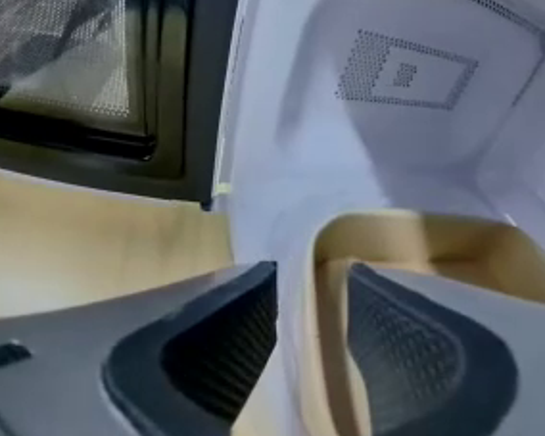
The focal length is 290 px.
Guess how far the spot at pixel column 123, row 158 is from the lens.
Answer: 19.9 centimeters.
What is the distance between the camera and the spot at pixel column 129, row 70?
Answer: 15.4 centimeters.
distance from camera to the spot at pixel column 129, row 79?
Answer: 16.0 centimeters.
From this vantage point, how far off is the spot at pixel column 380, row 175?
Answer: 23.8 centimeters.
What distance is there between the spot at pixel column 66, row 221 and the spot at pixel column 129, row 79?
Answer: 13.3 centimeters.
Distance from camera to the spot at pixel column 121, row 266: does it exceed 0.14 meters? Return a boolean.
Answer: True
